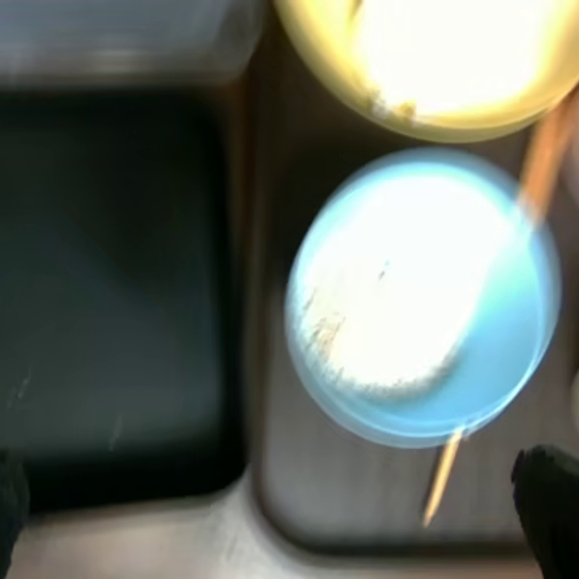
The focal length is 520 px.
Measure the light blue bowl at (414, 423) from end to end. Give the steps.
Physical span ~ 16.2 cm
Opposite edges: (345, 427), (499, 171)
Span in the image = sqrt((499 - 345)**2 + (427 - 171)**2) = 299 px
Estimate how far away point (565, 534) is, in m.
0.081
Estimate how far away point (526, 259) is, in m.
0.241
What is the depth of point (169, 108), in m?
0.263
